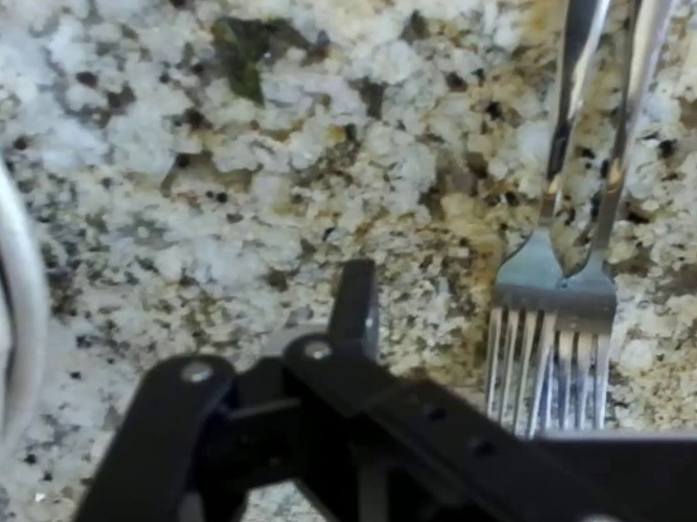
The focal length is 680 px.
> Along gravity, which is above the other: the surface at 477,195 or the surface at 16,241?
It's the surface at 16,241.
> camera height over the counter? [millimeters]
It's 213 millimeters up.
